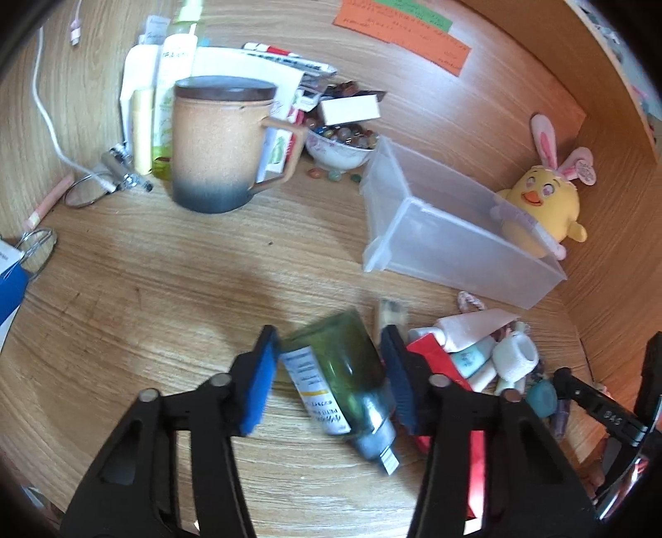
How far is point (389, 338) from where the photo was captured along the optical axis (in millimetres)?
101

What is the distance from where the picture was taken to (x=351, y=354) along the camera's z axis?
0.311 ft

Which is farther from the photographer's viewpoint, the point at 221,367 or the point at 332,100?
the point at 332,100

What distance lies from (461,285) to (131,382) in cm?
28.8

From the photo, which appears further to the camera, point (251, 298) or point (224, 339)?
point (251, 298)

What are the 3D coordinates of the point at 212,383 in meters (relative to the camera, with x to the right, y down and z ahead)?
(-0.039, 0.038, 0.071)

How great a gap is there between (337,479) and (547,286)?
307mm

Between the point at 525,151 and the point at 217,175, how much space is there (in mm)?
534

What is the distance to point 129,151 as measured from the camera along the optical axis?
21.5 centimetres

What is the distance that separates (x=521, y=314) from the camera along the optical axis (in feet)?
0.84

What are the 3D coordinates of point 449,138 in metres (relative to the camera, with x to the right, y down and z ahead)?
(0.204, -0.224, 0.363)

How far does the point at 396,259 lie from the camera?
214 millimetres

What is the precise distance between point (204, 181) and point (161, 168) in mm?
97

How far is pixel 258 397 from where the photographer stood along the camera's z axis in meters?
0.08

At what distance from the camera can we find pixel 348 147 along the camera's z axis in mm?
285

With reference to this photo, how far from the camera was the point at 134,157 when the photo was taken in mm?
201
